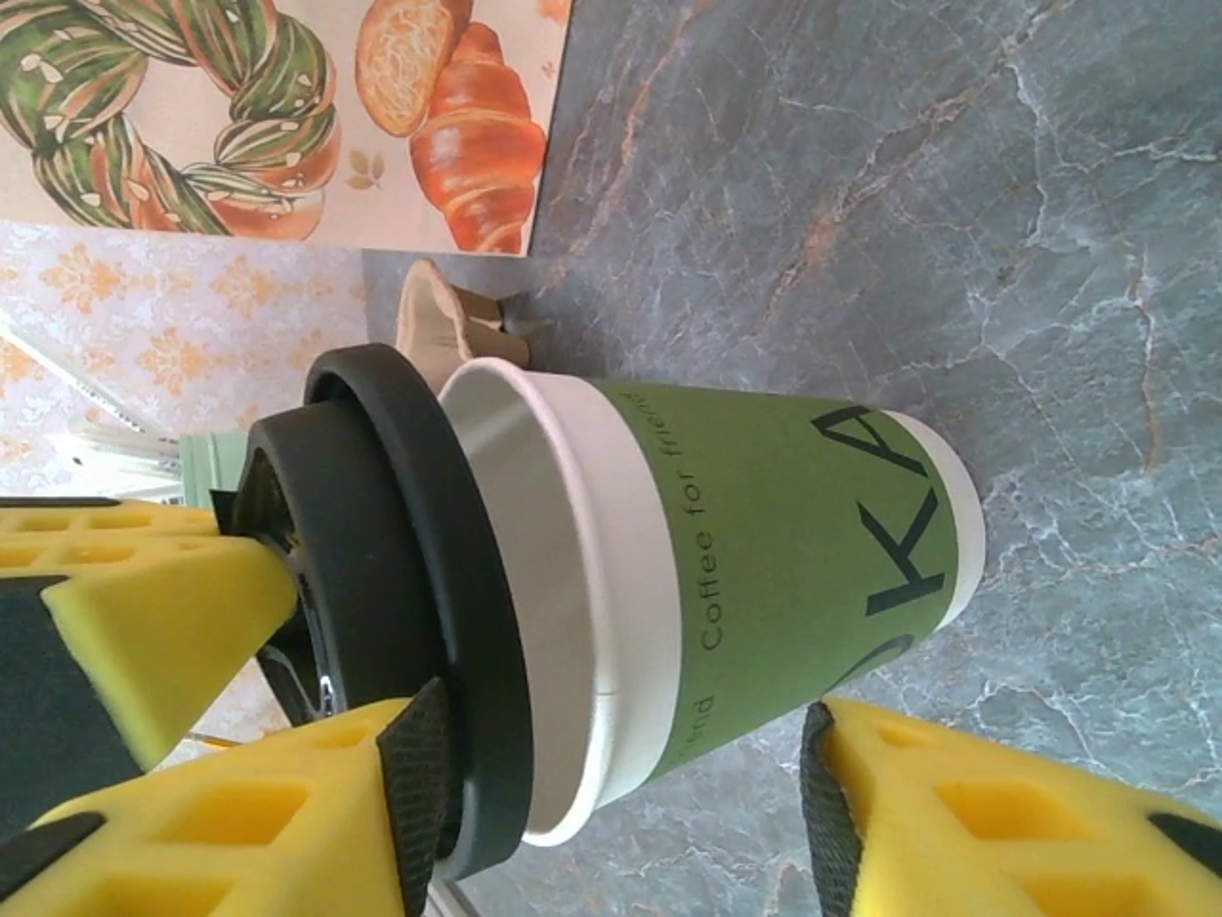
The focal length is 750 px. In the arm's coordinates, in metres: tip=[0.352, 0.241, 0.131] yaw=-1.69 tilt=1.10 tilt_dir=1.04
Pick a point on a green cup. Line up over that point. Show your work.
Green cup: pixel (762, 553)
Where the gripper would land: (1114, 602)
Offset right in the picture ≈ -0.015 m
Offset up in the picture ≈ 0.016 m
Picture right, in the arm's axes = (cos(yaw), sin(yaw)) = (cos(-1.69), sin(-1.69)) = (-0.119, -0.993)
Picture up, in the arm's axes = (-sin(yaw), cos(yaw)) = (0.993, -0.119)
Move = offset right · picture right + offset up · picture up = -0.015 · (-0.119, -0.993) + 0.016 · (0.993, -0.119) = (0.018, 0.013) m
Target = tip + move = (0.352, 0.241) + (0.018, 0.013) = (0.370, 0.254) m
Length of the move = √(0.018² + 0.013²) = 0.022 m
Lined up to begin with (within 0.02 m)? 0.022 ≥ 0.02, so no
